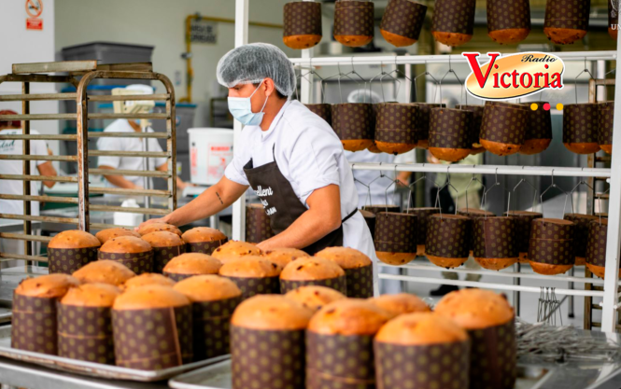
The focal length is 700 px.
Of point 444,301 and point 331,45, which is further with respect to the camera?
point 331,45

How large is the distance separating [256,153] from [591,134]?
1.46m

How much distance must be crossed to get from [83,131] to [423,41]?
20.0 feet

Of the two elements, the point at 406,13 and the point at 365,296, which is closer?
the point at 365,296

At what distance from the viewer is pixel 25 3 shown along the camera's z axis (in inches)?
246

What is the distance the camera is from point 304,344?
113cm

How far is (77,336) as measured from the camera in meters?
1.26

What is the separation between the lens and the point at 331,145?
230 centimetres

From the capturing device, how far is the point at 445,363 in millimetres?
1003

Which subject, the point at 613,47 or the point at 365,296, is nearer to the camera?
the point at 365,296

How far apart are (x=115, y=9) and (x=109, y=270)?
708 cm

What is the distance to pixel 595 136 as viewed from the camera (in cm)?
296

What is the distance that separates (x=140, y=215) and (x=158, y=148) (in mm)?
559

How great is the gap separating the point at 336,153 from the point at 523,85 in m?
1.14

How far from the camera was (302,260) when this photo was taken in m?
1.46

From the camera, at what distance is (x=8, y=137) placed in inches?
99.8

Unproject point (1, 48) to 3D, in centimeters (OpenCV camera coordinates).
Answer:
(-275, -130, 616)

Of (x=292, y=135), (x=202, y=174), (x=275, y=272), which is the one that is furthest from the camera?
(x=202, y=174)

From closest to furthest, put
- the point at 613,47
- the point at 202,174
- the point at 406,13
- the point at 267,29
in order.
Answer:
1. the point at 406,13
2. the point at 202,174
3. the point at 613,47
4. the point at 267,29

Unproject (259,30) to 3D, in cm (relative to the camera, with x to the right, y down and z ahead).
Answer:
(-69, -222, 937)

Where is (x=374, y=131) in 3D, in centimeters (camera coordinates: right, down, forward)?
(31, -30, 335)

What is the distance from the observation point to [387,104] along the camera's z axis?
3.15 m

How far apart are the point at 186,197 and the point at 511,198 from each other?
3.32m
